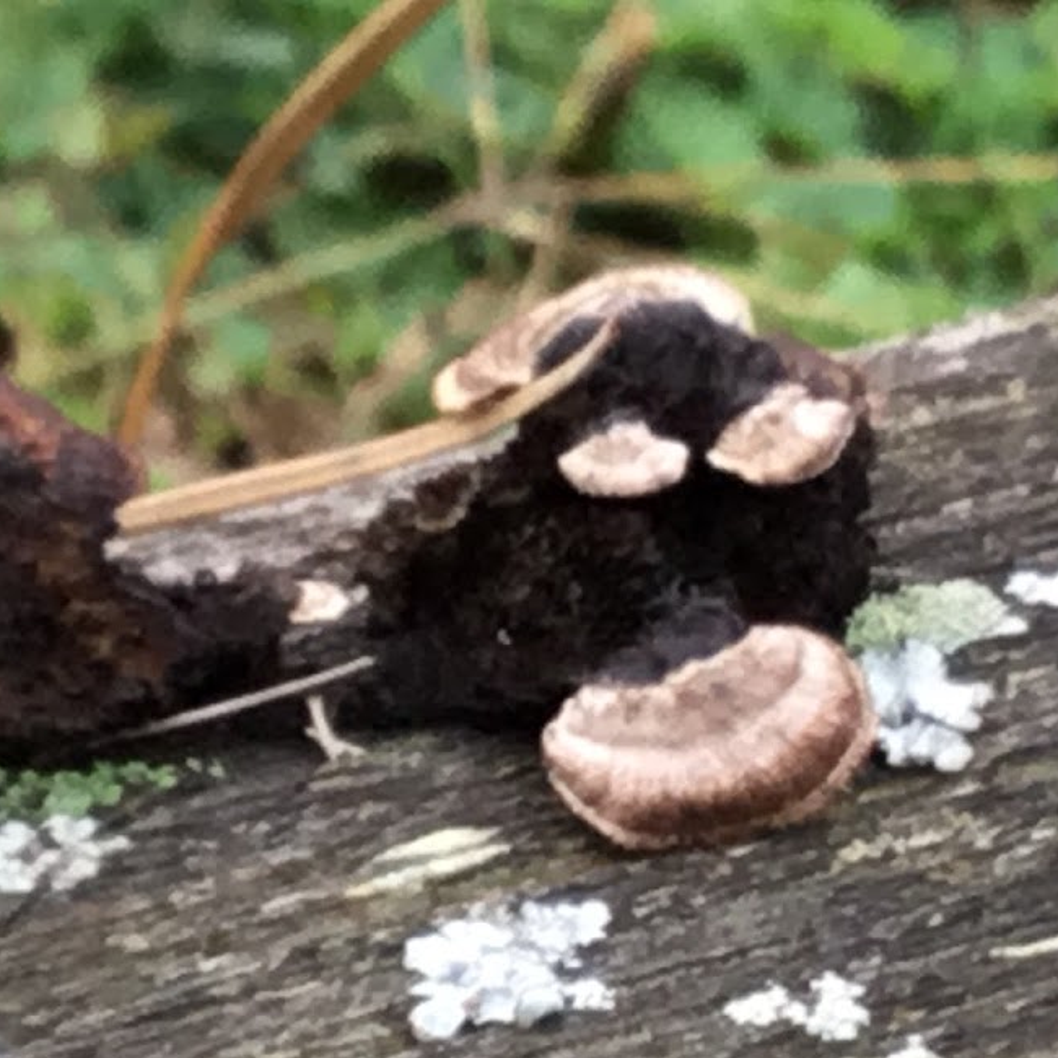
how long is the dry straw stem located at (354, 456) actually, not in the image about 30 mm
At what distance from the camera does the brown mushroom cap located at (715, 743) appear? about 173 mm
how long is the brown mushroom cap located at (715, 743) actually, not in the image about 17 mm
